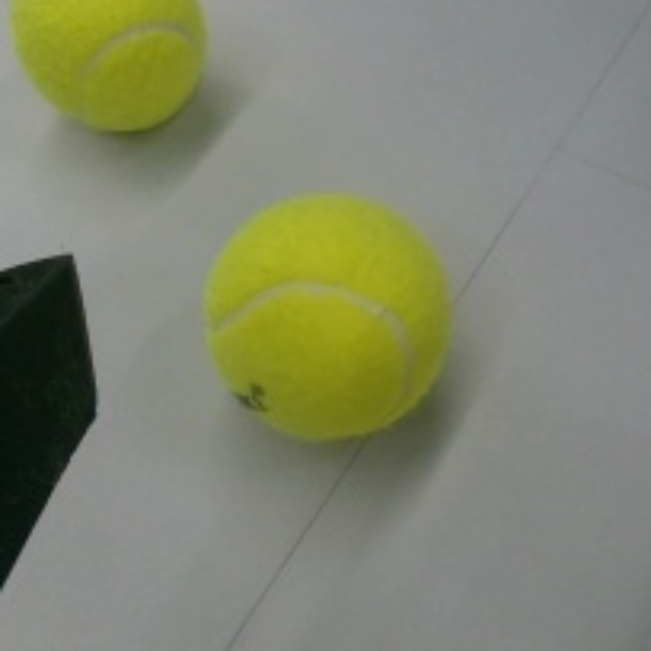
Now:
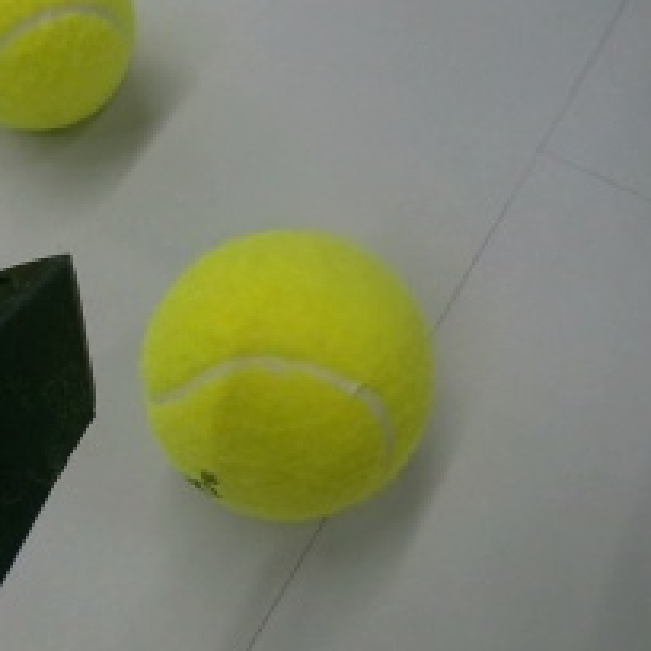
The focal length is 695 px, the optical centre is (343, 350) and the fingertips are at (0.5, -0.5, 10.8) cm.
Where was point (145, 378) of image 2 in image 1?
[206, 309]
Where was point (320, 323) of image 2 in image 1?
[352, 257]
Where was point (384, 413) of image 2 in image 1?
[404, 335]
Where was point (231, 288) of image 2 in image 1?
[279, 231]
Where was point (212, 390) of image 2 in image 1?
[261, 312]
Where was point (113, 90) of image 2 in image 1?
[186, 98]
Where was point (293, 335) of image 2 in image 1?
[329, 265]
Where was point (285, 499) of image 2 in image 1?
[319, 409]
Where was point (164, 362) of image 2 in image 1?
[222, 291]
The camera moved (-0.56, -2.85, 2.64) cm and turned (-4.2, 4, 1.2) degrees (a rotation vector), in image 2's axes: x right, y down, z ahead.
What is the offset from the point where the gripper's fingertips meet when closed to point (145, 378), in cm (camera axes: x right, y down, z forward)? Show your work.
Match in image 1: (206, 309)
Lens distortion: small
Without the rotation = (206, 309) rotated by (4.2, -4, -1.2) degrees = (152, 260)
Disparity in y = 260 - 378 = -118 px
Pixels from centre = 260 - 350 = -90 px
Depth = (focal length * move down - pixels from centre * move ahead) / disparity = (695 * (-2.85) - (-90) * 2.64) / (-118) = (-1980.75 - (-237.6)) / (-118) = -1743.15 / (-118) = 14.8 cm
Right of the camera = (x - centre x) * depth / focal length = (145 - 343) * 14.8 / 695 = -4.2 cm
Down from the camera = (y - centre y) * depth / focal length = (378 - 350) * 14.8 / 695 = 0.6 cm
From the fingertips = (right, down, depth) - fingertips = (-4.2, 0.6, 14.8) - (0.5, -0.5, 10.8) = (-4.7, 1.1, 4.0) cm
Between the fingers? no
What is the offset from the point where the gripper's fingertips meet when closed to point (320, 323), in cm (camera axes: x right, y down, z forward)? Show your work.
Match in image 1: (352, 257)
Lens distortion: small
Without the rotation = (352, 257) rotated by (4.2, -4, -1.2) degrees = (301, 205)
Disparity in y = 205 - 323 = -118 px
Pixels from centre = 205 - 350 = -145 px
Depth = (focal length * move down - pixels from centre * move ahead) / disparity = (695 * (-2.85) - (-145) * 2.64) / (-118) = (-1980.75 - (-382.8)) / (-118) = -1597.95 / (-118) = 13.5 cm
Right of the camera = (x - centre x) * depth / focal length = (320 - 343) * 13.5 / 695 = -0.4 cm
Down from the camera = (y - centre y) * depth / focal length = (323 - 350) * 13.5 / 695 = -0.5 cm
From the fingertips = (right, down, depth) - fingertips = (-0.4, -0.5, 13.5) - (0.5, -0.5, 10.8) = (-0.9, 0.0, 2.7) cm
Between the fingers? no
